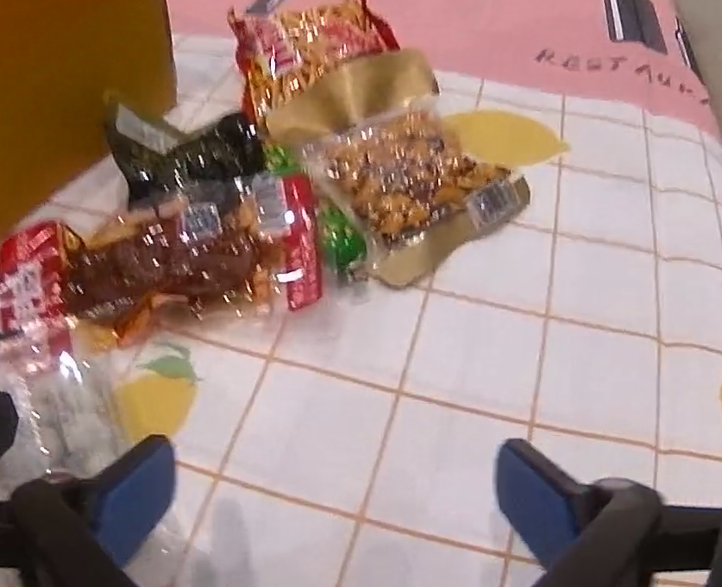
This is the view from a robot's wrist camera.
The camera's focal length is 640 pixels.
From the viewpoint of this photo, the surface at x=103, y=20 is 8 inches away.
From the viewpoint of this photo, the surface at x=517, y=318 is 8 inches away.
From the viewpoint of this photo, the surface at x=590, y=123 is 11 inches away.
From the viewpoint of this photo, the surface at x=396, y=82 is 10 inches away.
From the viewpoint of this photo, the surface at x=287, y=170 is 9 inches away.
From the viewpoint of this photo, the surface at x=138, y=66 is 10 inches away.
